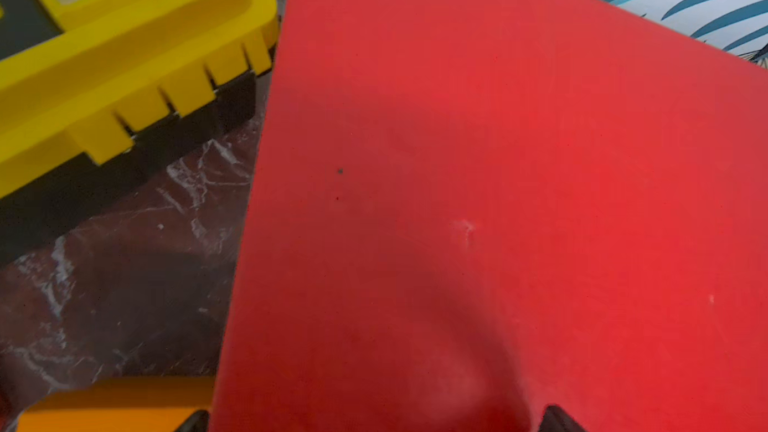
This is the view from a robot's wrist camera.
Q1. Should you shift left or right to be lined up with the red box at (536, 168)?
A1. right

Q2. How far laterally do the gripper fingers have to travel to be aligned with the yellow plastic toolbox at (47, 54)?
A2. left 6.0 inches

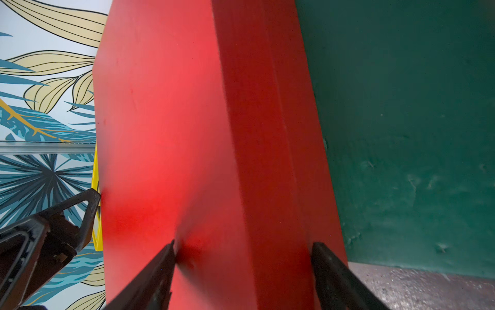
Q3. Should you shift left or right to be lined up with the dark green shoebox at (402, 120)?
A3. right

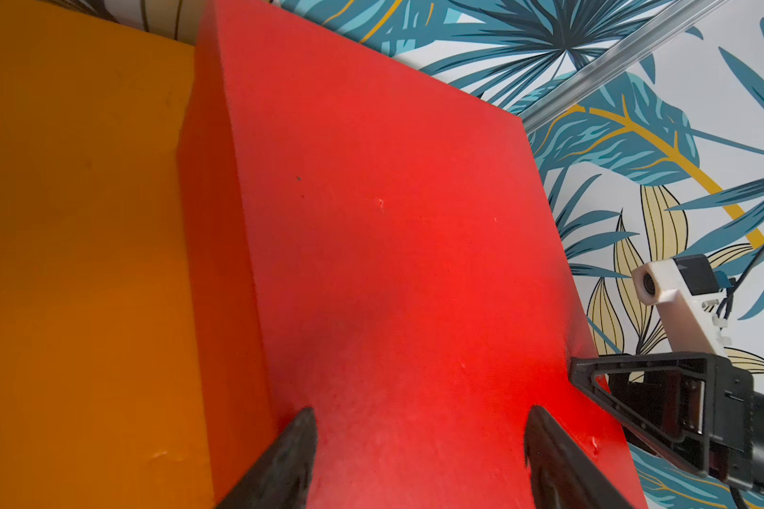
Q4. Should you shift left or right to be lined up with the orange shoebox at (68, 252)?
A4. left

